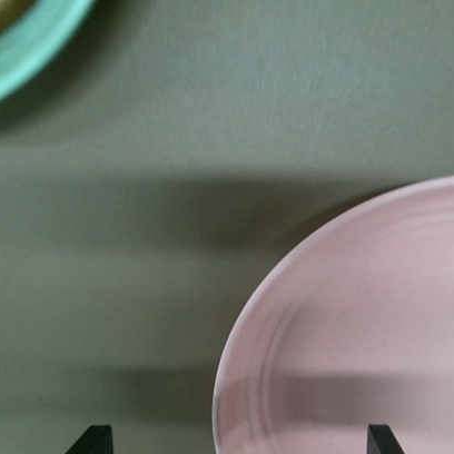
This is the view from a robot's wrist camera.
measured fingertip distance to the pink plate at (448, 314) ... 10 centimeters.
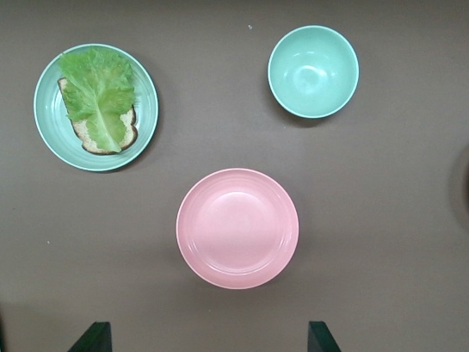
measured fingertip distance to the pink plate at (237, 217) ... 40 centimeters.
